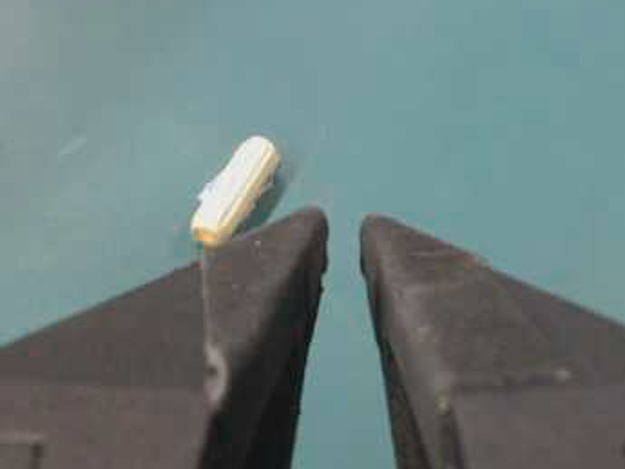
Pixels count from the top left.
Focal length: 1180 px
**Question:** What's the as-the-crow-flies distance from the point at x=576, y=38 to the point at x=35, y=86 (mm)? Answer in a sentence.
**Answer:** As the crow flies, the point at x=576, y=38 to the point at x=35, y=86 is 126 mm.

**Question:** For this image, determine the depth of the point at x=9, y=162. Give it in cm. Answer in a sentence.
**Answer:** The point at x=9, y=162 has a depth from the camera of 23.5 cm.

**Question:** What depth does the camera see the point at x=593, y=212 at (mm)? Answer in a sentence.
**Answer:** The distance from the camera to the point at x=593, y=212 is 250 mm.

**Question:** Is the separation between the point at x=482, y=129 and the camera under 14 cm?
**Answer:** no

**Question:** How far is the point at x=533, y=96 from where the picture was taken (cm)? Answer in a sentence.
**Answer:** The depth of the point at x=533, y=96 is 26.5 cm.

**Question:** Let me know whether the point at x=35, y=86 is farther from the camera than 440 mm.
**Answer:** no

